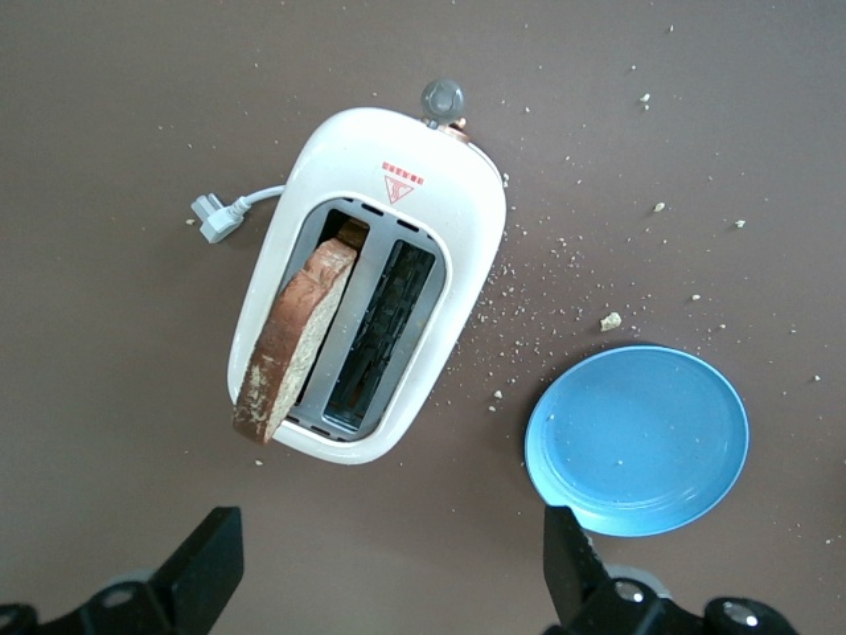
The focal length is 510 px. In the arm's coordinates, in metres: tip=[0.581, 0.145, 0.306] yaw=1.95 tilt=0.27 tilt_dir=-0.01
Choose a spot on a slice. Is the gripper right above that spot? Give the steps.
Slice: at (300, 316)
Spot straight below the gripper: (436, 343)
Offset right in the picture ~ -0.057 m
Offset up in the picture ~ 0.038 m
Picture right, in the arm's axes = (cos(yaw), sin(yaw)) = (cos(1.95), sin(1.95)) = (-0.370, 0.929)
Picture up, in the arm's axes = (-sin(yaw), cos(yaw)) = (-0.929, -0.370)
Move = offset right * picture right + offset up * picture up = -0.057 * (-0.370, 0.929) + 0.038 * (-0.929, -0.370) = (-0.014, -0.067) m
New position = tip + move = (0.581, 0.145) + (-0.014, -0.067) = (0.567, 0.078) m
Distance to move = sqrt((-0.014)**2 + (-0.067)**2) = 0.068 m
Lined up (within 0.02 m)? 0.068 >= 0.02, so no
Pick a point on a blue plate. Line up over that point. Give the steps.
Blue plate: at (639, 433)
Spot straight below the gripper: (436, 343)
Offset right in the picture ~ 0.177 m
Offset up in the picture ~ -0.147 m
Picture right, in the arm's axes = (cos(yaw), sin(yaw)) = (cos(1.95), sin(1.95)) = (-0.370, 0.929)
Picture up, in the arm's axes = (-sin(yaw), cos(yaw)) = (-0.929, -0.370)
Move = offset right * picture right + offset up * picture up = 0.177 * (-0.370, 0.929) + (-0.147) * (-0.929, -0.370) = (0.071, 0.219) m
New position = tip + move = (0.581, 0.145) + (0.071, 0.219) = (0.652, 0.364) m
Distance to move = sqrt(0.071**2 + 0.219**2) = 0.230 m
Lined up before the move (within 0.02 m)? 0.230 >= 0.02, so no
